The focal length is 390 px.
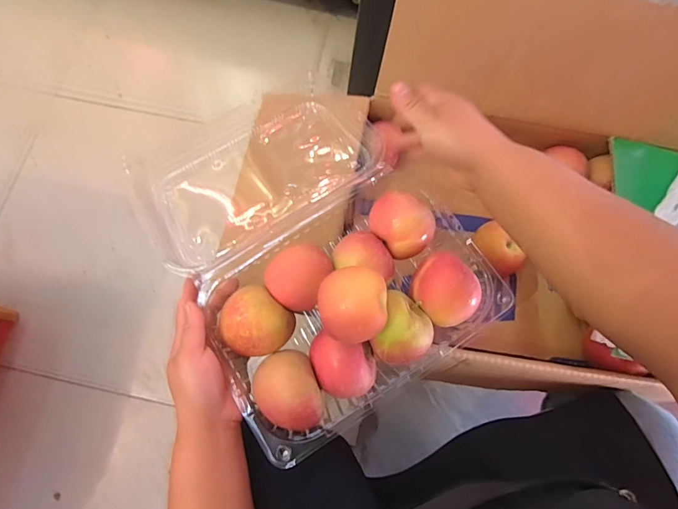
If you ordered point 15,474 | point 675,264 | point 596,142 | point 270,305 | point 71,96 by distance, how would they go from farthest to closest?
point 71,96 → point 15,474 → point 596,142 → point 270,305 → point 675,264

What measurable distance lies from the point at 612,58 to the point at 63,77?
0.993 m

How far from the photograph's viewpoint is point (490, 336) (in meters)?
0.506

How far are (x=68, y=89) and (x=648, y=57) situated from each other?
1.015 m

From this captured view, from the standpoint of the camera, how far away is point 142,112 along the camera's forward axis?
0.800 m

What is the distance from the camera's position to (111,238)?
752 mm

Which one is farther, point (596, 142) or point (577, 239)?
point (596, 142)

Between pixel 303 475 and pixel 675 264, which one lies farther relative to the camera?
pixel 303 475

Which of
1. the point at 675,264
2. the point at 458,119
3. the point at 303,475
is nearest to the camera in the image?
the point at 675,264

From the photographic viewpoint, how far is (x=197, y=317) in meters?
0.345

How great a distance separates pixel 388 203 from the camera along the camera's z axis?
15.14 inches

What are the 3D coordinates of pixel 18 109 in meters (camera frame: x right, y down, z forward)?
(-0.679, -0.306, 0.773)

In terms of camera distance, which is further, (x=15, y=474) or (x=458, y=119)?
(x=15, y=474)

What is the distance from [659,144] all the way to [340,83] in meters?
0.597

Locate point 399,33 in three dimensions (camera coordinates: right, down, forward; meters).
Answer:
(0.067, -0.251, 0.446)

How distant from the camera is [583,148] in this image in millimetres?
531

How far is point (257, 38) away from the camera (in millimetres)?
932

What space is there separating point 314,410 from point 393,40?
408 millimetres

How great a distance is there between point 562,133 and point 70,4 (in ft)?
3.367

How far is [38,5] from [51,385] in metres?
0.812

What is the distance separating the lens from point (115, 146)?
2.563 feet

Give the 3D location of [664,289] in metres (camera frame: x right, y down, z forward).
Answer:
(0.207, 0.023, 0.261)

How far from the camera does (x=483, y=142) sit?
316 mm
